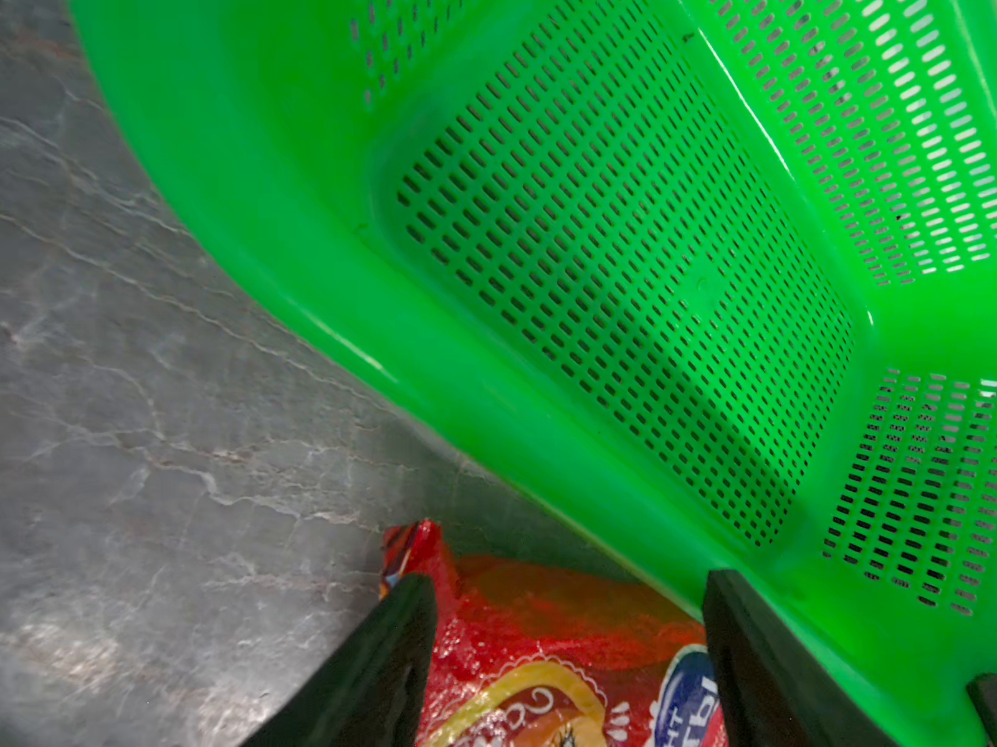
Q: in the gripper frame, how should the end effector translate to align with the red candy bag at column 567, row 660? 0.002 meters right, 0.065 meters down
Where does the green basket at column 679, row 244 sit relative to the end effector, in its frame, along all three axes? 0.060 meters right, 0.042 meters up, 0.155 meters forward
After going 0.045 meters forward, am I still short of the red candy bag at column 567, row 660? Yes or no? no
